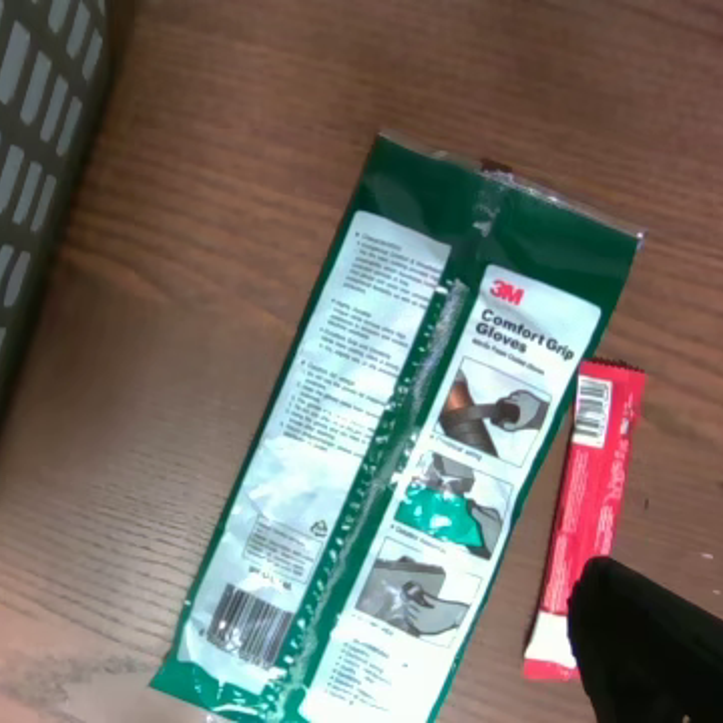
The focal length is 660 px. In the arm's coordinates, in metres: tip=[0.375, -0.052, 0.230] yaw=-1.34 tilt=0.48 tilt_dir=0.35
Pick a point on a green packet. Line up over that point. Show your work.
Green packet: pixel (470, 282)
Where the gripper would land: (294, 441)
Error right in the image ≈ 0.084 m
Error up in the image ≈ 0.079 m
Image right, in the arm's axes = (cos(yaw), sin(yaw)) = (cos(-1.34), sin(-1.34)) = (0.229, -0.973)
Image up, in the arm's axes = (-sin(yaw), cos(yaw)) = (0.973, 0.229)
Move = error right × image right + error up × image up = 0.084 × (0.229, -0.973) + 0.079 × (0.973, 0.229) = (0.096, -0.064) m
Goal = tip + move = (0.375, -0.052) + (0.096, -0.064) = (0.471, -0.116) m
Length of the move = √(0.096² + (-0.064)²) = 0.115 m
Lined up already (within 0.02 m)? 0.115 ≥ 0.02, so no
